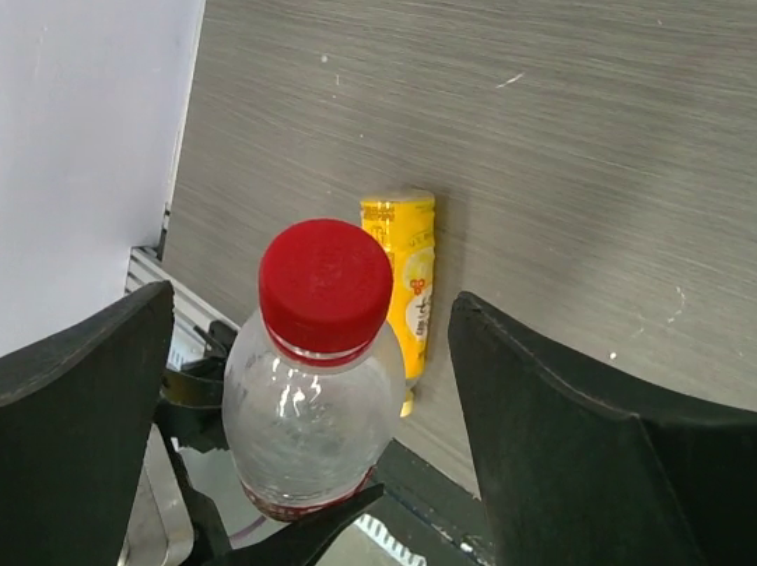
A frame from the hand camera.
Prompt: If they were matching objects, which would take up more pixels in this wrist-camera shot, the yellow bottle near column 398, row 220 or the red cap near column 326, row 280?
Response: the red cap

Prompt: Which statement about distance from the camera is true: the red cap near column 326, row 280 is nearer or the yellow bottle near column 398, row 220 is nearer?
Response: the red cap is nearer

